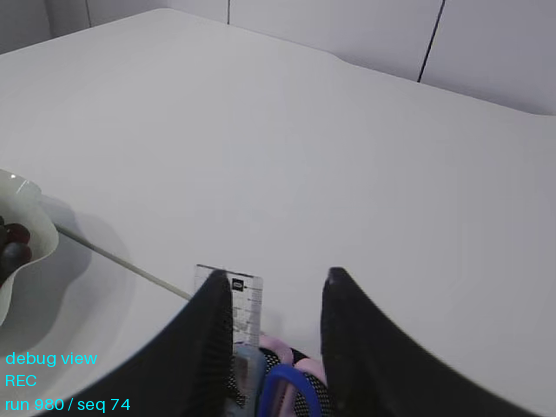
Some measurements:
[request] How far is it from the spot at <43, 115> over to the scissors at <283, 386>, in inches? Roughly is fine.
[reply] 20
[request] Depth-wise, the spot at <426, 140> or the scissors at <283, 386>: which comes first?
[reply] scissors at <283, 386>
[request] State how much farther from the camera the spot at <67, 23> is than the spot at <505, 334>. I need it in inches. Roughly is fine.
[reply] 31
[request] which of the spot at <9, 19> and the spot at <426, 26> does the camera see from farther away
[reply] spot at <9, 19>
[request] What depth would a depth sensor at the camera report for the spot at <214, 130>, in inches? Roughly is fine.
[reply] 21
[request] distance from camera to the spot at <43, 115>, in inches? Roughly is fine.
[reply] 21
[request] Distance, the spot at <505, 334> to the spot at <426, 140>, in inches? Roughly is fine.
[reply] 12
